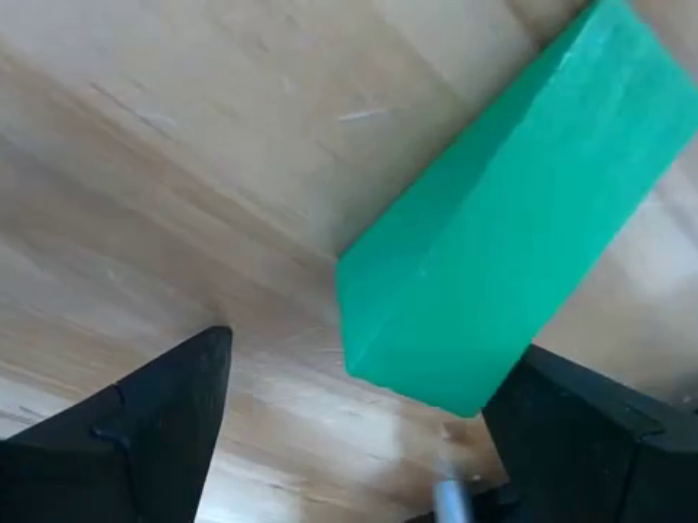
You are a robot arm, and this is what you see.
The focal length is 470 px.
I need to know whether the green block at [518, 218] is less than 0.021m from the hand's fingertips. Yes or no?
no
